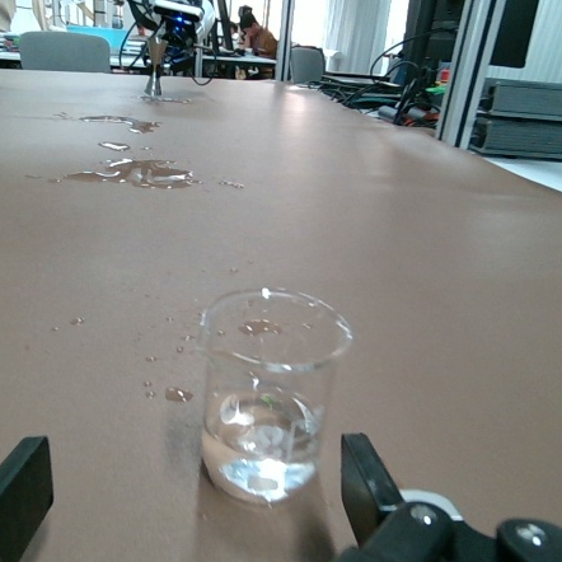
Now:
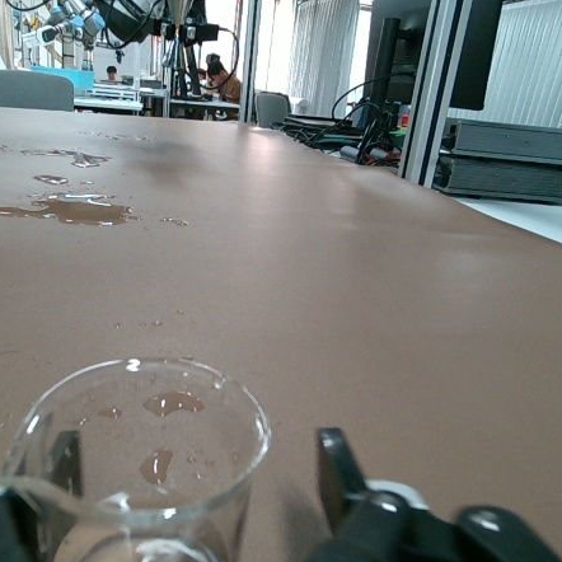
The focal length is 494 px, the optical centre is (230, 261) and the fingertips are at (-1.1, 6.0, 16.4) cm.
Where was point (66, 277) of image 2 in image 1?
[153, 233]
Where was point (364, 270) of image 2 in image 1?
[402, 227]
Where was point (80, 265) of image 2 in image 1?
[161, 223]
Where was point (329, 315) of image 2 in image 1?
[373, 265]
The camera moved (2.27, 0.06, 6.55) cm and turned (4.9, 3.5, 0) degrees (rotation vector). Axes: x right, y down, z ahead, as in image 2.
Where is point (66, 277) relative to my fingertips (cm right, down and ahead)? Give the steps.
Match in image 1: (153, 233)
Lens distortion: small
Without the rotation = (153, 233) rotated by (-4.9, -3.5, 0) degrees = (122, 275)
Disparity in x = 122 − 66 = 56 px
Pixels from centre = 122 − 230 = -108 px
Depth = (focal length × move right − pixels from centre × move ahead) / disparity = (494 × 2.27 − (-108) × 6.55) / 56 = (1121.38 − (-707.4)) / 56 = 1828.78 / 56 = 32.7 cm
Right of the camera = (x − centre x) × depth / focal length = (66 − 230) × 32.7 / 494 = -10.9 cm
Down from the camera = (y − centre y) × depth / focal length = (277 − 261) × 32.7 / 494 = 1.1 cm
From the fingertips = (right, down, depth) − fingertips = (-10.9, 1.1, 32.7) − (-1.1, 6.0, 16.4) = (-9.8, -4.9, 16.3) cm
Would the fingertips close on that exact spot? no
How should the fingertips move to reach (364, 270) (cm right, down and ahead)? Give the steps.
Match in image 1: (402, 227)
Lens distortion: small
Without the rotation = (402, 227) rotated by (-4.9, -3.5, 0) degrees = (368, 270)
Disparity in x = 368 − 364 = 4 px, too small to triangulate
Estimated depth ≈ 39.6 cm
Right of the camera = (x − centre x) × depth / focal length = (364 − 230) × 39.6 / 494 = 10.7 cm
Down from the camera = (y − centre y) × depth / focal length = (270 − 261) × 39.6 / 494 = 0.7 cm
From the fingertips = (right, down, depth) − fingertips = (10.7, 0.7, 39.6) − (-1.1, 6.0, 16.4) = (11.8, -5.3, 23.2) cm
Would the fingertips close on that exact spot? no
